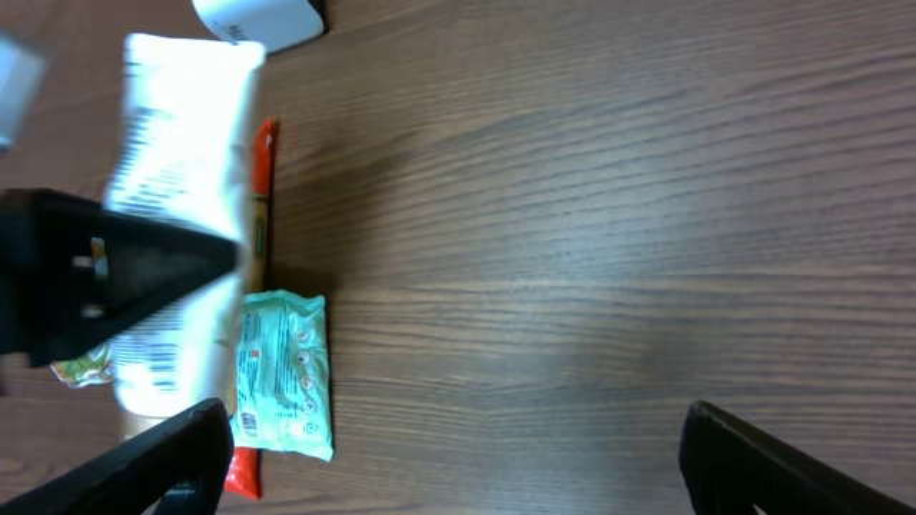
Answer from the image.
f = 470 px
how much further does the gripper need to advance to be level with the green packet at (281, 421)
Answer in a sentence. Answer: For the fingertips to be even with the green packet at (281, 421), the arm must advance 198 millimeters.
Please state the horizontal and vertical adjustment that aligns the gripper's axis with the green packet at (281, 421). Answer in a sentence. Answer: To center the green packet at (281, 421) on the tool axis, the gripper moves 134 millimeters left and 193 millimeters down.
